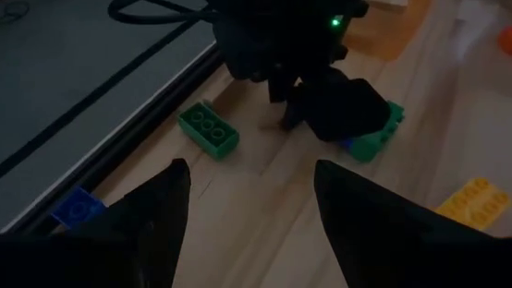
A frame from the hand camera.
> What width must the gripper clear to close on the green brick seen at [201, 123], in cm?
3.7 centimetres or so.
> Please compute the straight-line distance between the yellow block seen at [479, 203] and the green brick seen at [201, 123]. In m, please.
Somewhere around 0.259 metres.
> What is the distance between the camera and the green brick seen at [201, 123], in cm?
It's about 32.0 centimetres away.
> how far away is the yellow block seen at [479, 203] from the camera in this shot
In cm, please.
24.9 centimetres.
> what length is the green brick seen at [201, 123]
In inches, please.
Around 2.7 inches long.
